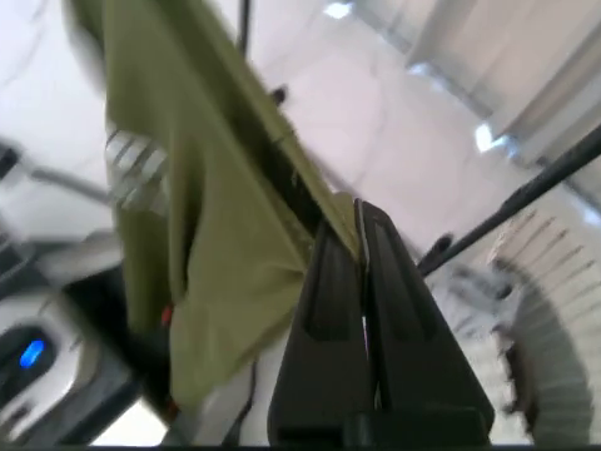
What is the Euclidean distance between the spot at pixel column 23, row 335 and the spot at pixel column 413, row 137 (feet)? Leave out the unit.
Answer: 4.1
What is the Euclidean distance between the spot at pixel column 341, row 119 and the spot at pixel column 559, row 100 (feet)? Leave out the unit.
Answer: 2.3
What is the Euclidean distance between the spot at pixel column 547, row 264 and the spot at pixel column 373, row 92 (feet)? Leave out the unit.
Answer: 2.9
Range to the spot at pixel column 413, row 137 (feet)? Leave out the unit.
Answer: 4.6
